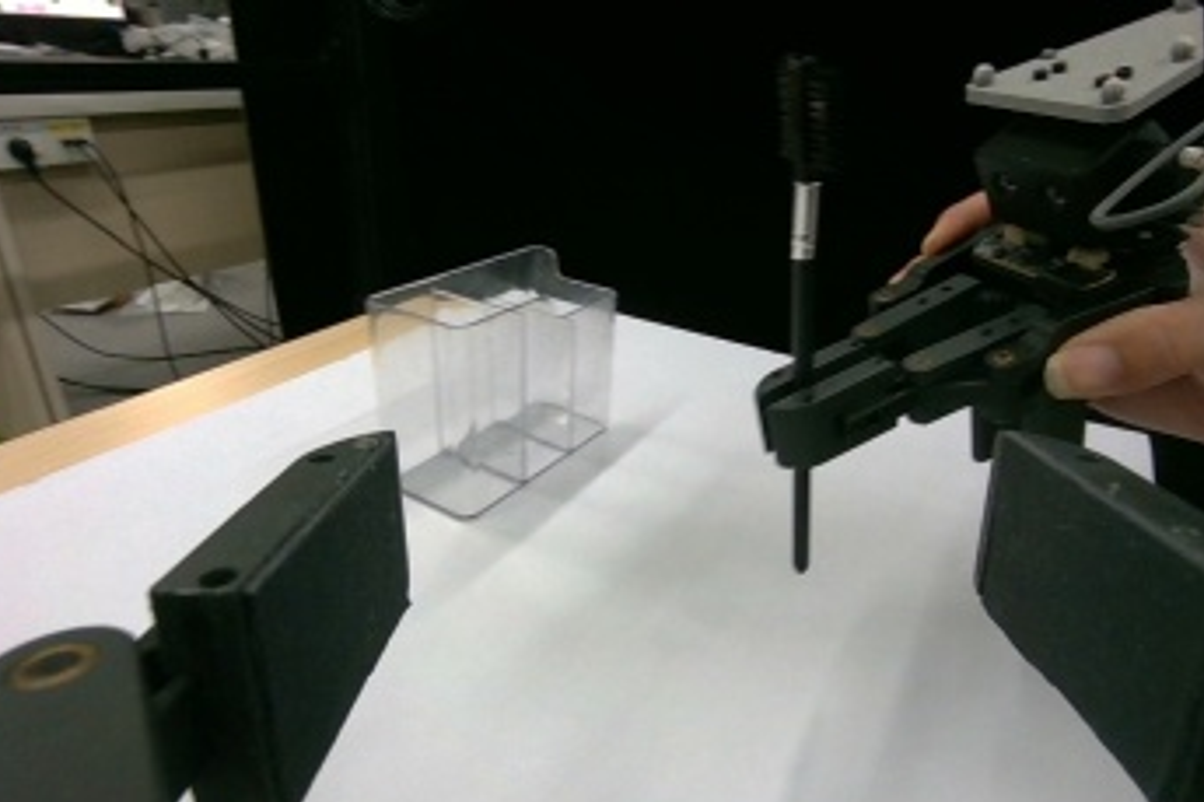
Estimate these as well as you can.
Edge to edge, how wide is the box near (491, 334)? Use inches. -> roughly 5.0 inches
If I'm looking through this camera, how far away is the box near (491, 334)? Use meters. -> It's about 0.341 meters away.
